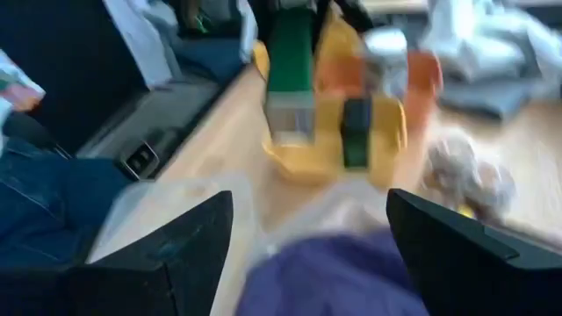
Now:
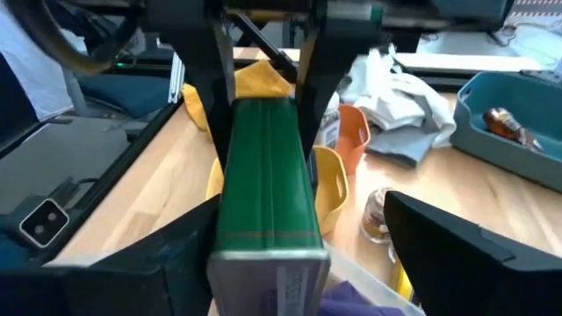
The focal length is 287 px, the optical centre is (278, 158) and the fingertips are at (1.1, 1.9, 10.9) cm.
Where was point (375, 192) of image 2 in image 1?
[437, 144]
